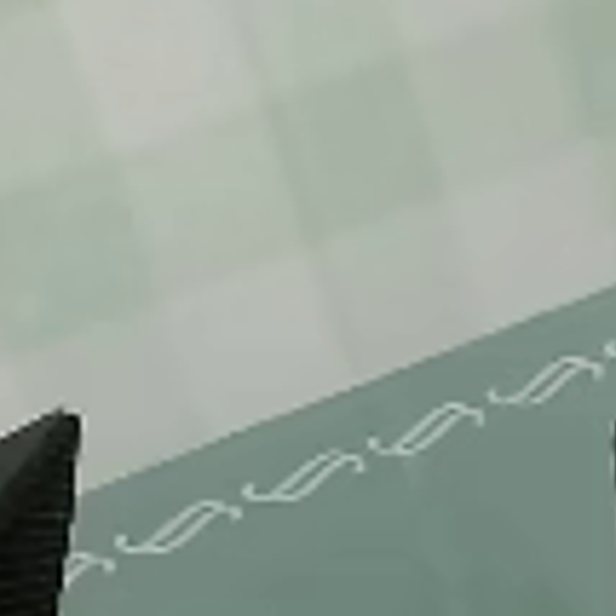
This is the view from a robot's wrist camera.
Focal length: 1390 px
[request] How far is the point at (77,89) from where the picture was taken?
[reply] around 33 cm
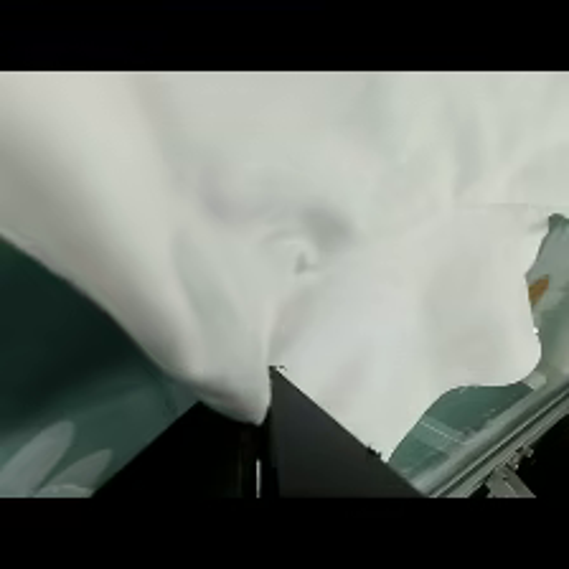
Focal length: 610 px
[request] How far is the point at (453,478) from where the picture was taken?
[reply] around 42 cm
